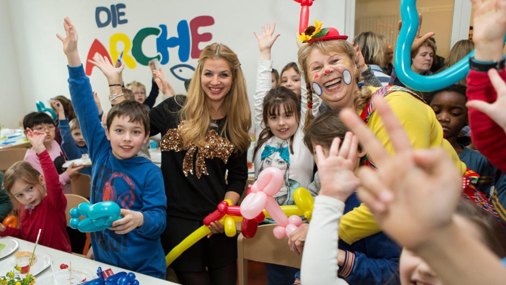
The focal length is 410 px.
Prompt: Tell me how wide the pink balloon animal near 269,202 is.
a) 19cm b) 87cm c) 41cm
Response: a

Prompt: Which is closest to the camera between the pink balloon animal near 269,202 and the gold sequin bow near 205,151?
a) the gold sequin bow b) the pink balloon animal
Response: b

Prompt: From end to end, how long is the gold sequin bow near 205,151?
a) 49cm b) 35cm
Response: b

